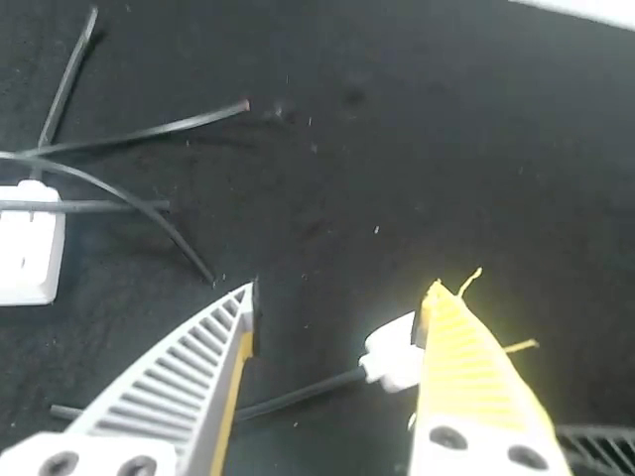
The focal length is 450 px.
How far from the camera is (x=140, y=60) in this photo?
303mm

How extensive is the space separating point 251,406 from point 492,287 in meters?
0.151

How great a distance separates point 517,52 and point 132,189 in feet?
1.154

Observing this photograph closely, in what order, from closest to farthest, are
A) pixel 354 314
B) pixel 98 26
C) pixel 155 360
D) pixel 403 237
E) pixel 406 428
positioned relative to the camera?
pixel 155 360 < pixel 406 428 < pixel 354 314 < pixel 403 237 < pixel 98 26

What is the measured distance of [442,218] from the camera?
28.0cm

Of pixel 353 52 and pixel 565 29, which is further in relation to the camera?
pixel 565 29

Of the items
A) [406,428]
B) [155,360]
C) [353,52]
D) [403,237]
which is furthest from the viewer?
[353,52]

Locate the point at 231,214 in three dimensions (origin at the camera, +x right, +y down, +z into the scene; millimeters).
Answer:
(-41, -9, 248)

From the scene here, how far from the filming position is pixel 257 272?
23.1 centimetres

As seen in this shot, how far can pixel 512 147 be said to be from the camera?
0.330 metres

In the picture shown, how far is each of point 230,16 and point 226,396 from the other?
32.8cm

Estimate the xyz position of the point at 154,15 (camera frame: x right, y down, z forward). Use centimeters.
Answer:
(-11.2, -16.0, 33.4)

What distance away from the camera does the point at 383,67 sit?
1.157 feet

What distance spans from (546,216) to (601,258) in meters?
0.042

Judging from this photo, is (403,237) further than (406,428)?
Yes

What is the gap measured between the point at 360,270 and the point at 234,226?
2.86 inches

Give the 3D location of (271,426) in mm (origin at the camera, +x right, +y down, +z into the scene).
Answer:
(-15, 83, 193)

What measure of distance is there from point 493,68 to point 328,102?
0.162 metres

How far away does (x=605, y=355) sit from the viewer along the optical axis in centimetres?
24.9

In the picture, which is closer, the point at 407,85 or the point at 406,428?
the point at 406,428

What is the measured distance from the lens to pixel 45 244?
0.196 m

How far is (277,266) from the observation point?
0.774 feet

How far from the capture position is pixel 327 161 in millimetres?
286
